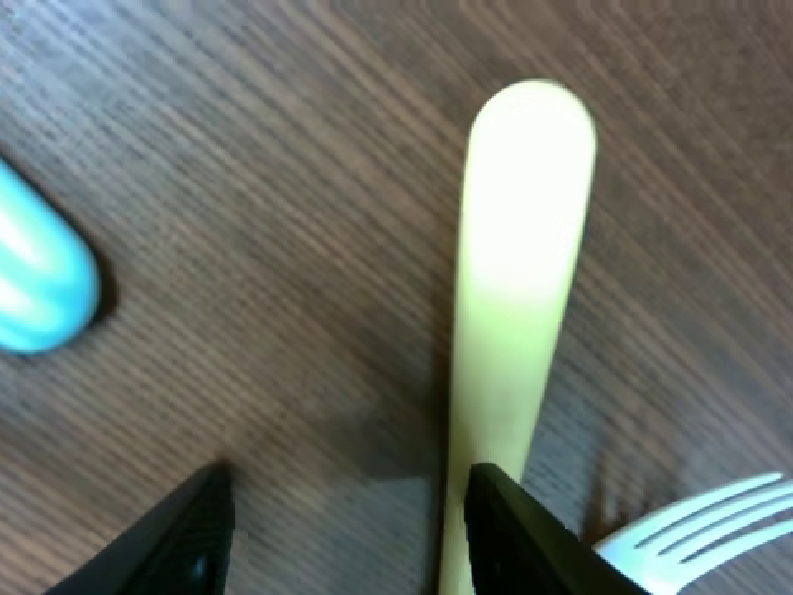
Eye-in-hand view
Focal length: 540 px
tip-to-white fork @ (653, 546) offset - 6.6 centimetres right, 2.8 centimetres down and 1.0 centimetres forward
